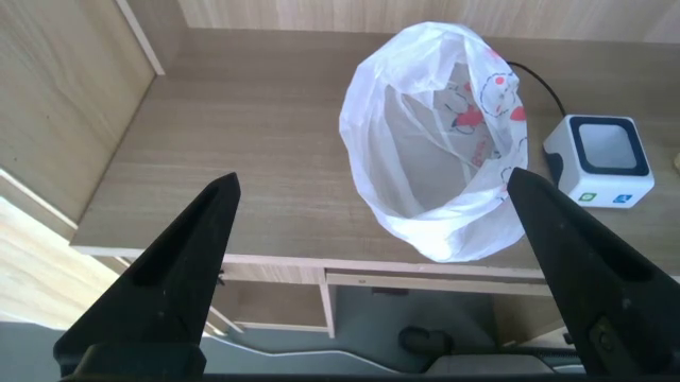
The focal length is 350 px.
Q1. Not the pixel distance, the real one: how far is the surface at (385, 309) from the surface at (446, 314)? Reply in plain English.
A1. My estimate is 18.7 cm.

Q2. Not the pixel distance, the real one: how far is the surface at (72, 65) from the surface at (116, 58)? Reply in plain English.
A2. My estimate is 8.5 cm.

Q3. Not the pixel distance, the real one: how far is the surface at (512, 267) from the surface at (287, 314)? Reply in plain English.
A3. My estimate is 69.1 cm.

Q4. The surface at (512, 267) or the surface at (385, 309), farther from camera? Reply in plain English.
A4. I'd go with the surface at (385, 309).

